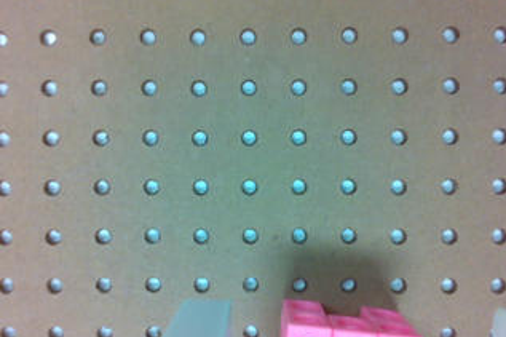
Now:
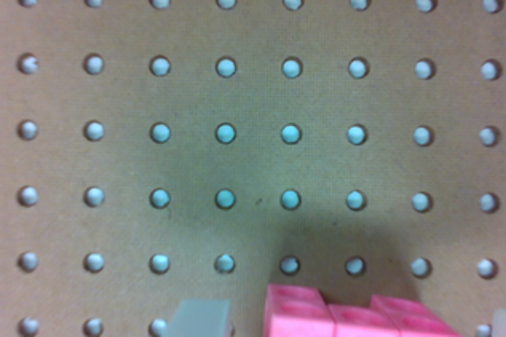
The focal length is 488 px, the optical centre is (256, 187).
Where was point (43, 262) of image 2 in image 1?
[116, 285]
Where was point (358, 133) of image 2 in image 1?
[349, 185]
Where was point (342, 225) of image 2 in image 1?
[338, 255]
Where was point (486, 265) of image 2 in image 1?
[447, 283]
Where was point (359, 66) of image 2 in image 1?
[349, 135]
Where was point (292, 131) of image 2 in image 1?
[300, 184]
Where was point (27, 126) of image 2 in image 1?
[102, 184]
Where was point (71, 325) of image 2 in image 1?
[136, 331]
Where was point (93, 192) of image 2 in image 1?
[151, 232]
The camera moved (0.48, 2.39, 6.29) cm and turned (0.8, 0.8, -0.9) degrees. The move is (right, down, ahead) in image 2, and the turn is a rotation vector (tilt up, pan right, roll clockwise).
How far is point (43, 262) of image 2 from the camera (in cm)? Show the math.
In image 1: (116, 285)
Lens distortion: small
Corrected for the turn = (116, 285) rotated by (-0.8, -0.8, 0.9) degrees = (107, 290)
Shift in x = 107 - 43 = 64 px
Pixels from centre = 107 - 256 = -149 px
Depth = (focal length × move right - pixels from centre × move ahead) / shift = (488 × 0.48 - (-149) × 6.29) / 64 = (234.24 - (-937.21)) / 64 = 1171.45 / 64 = 18.3 cm
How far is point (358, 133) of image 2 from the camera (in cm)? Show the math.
In image 1: (349, 185)
Lens distortion: small
Corrected for the turn = (349, 185) rotated by (-0.8, -0.8, 0.9) degrees = (342, 193)
Shift in y = 193 - 133 = 60 px
Pixels from centre = 193 - 187 = 6 px
Depth = (focal length × move down - pixels from centre × move ahead) / shift = (488 × 2.39 - 6 × 6.29) / 60 = (1166.32 - 37.74) / 60 = 1128.58 / 60 = 18.8 cm
